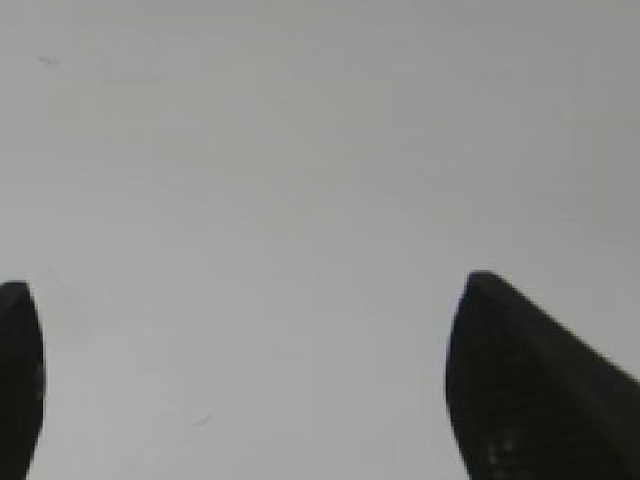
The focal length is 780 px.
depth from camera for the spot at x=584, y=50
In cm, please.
46.8 cm
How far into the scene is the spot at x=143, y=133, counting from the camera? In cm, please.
39.8 cm
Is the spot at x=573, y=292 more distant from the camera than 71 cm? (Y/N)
N
